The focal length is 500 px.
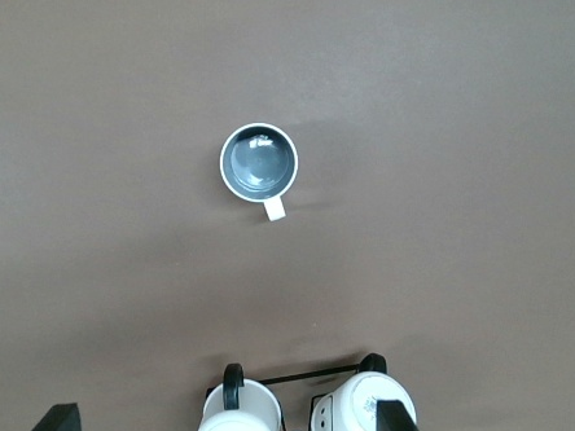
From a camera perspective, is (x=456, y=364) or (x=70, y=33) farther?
(x=456, y=364)

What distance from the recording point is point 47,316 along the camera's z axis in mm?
637

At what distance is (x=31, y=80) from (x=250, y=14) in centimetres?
27.8

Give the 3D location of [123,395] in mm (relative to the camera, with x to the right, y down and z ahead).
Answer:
(-220, 241, 653)

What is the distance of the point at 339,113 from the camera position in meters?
0.613

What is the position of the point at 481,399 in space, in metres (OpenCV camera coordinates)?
(0.254, 0.242, 0.662)

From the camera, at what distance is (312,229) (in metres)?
0.630

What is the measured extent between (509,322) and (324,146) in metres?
0.327

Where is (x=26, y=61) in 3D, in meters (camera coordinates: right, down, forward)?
(-0.317, -0.187, 0.595)

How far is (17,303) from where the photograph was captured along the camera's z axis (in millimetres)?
635

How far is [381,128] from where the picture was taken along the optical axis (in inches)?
24.26

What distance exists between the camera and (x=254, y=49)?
0.600m

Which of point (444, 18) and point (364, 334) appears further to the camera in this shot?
point (364, 334)

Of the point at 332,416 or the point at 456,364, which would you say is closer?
the point at 332,416

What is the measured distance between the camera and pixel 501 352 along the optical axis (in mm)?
654

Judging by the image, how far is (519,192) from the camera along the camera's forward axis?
62.8 cm

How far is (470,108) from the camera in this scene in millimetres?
613

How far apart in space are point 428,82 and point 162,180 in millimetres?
343

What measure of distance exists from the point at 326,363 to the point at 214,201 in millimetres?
256

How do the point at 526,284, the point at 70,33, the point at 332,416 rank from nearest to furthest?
the point at 332,416
the point at 70,33
the point at 526,284

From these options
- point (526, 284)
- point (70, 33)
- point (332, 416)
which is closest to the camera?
point (332, 416)

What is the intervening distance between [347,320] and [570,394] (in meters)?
0.310

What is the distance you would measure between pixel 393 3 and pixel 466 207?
260mm
